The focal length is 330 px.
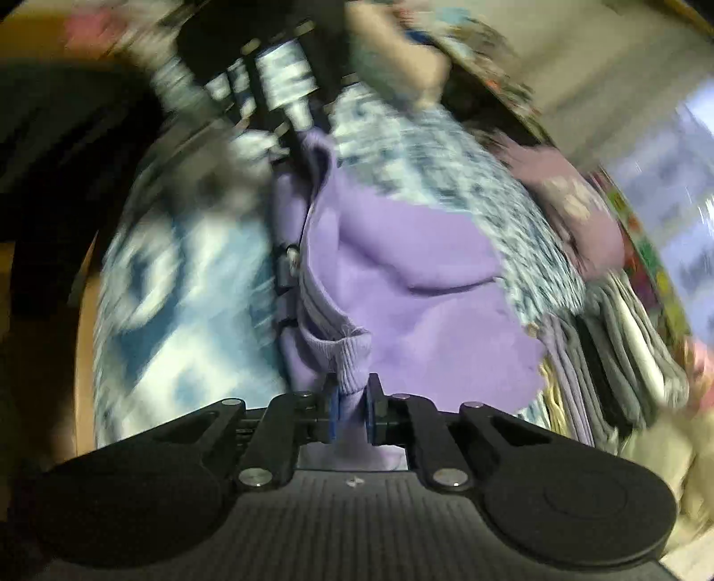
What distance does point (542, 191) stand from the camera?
1120 millimetres

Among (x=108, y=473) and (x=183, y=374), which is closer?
(x=108, y=473)

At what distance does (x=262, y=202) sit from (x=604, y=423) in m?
0.52

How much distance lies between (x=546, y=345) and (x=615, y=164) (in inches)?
62.95

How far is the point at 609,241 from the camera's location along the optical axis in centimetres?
106.6

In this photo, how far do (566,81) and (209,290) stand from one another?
230.3 cm

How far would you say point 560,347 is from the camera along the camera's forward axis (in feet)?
1.40

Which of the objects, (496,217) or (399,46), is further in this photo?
(496,217)

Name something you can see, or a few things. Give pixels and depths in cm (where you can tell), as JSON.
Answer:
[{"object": "bright window", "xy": [670, 188]}, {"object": "bedspread", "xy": [188, 291], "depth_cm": 20.1}, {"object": "grey folded clothes", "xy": [616, 349], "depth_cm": 36.8}, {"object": "mauve pillow", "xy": [576, 210], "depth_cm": 102.9}]

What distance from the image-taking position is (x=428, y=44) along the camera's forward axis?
1.18 meters

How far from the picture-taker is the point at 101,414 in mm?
142

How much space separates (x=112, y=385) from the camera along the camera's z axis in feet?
0.50

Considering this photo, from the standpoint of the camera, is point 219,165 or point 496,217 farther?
point 496,217

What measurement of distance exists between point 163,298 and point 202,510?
0.18 m

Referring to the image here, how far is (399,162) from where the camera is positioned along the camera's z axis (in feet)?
1.59

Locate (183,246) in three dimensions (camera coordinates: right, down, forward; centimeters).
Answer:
(-12.0, -3.9, 21.1)

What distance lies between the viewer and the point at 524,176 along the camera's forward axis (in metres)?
1.18

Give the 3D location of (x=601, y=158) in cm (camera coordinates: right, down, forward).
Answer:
(134.6, -77.8, 131.2)
